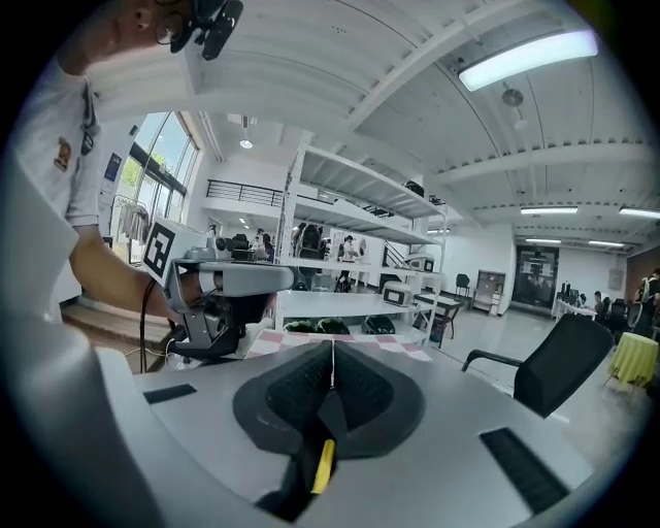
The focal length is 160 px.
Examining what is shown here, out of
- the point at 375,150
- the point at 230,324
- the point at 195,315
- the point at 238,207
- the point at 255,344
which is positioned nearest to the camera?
the point at 195,315

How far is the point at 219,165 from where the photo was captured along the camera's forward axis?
541.2cm

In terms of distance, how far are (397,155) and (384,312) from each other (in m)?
2.29

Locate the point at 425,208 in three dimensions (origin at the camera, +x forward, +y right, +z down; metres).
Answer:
(1.773, 1.191, -0.730)

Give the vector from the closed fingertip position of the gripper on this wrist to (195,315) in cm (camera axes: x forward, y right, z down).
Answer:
(5.4, -17.4, 1.3)

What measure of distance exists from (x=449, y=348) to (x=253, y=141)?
8504 mm

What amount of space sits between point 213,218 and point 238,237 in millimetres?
4694

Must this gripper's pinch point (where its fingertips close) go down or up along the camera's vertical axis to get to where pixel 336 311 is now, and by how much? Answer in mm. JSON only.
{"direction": "down", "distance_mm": 331}

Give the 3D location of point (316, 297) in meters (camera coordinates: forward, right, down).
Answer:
(1.580, -0.173, 0.332)

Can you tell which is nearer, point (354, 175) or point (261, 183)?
point (354, 175)

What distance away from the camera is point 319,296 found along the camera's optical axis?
1640 mm

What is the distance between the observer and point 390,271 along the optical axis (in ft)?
4.76

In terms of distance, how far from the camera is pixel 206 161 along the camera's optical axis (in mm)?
4647

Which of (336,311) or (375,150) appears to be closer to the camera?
(336,311)

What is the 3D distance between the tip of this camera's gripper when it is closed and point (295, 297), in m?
1.44

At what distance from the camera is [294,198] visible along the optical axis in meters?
0.99

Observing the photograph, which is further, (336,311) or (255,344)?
(336,311)

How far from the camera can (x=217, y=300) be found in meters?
0.19

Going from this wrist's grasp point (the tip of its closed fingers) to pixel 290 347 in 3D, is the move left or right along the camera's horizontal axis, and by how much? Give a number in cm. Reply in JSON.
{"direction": "left", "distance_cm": 13.6}

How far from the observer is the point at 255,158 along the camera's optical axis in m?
6.00

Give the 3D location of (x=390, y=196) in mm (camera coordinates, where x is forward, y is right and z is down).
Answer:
(1650, 661, -795)

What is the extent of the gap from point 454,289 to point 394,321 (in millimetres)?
3965

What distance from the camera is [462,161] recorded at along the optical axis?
71.84 inches

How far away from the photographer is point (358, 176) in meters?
1.33

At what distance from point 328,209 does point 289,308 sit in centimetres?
81.3

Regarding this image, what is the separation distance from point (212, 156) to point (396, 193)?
7950 millimetres

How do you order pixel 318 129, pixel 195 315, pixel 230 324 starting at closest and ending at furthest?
1. pixel 195 315
2. pixel 230 324
3. pixel 318 129
